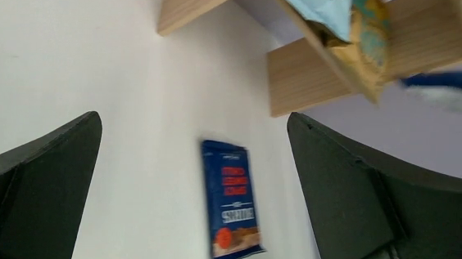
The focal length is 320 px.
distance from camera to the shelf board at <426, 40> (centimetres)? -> 62.2 cm.
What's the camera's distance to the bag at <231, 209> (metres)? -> 0.528 m.
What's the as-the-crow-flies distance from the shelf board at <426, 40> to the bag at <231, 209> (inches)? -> 19.7 in.
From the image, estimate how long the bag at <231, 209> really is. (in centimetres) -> 18.8 cm.
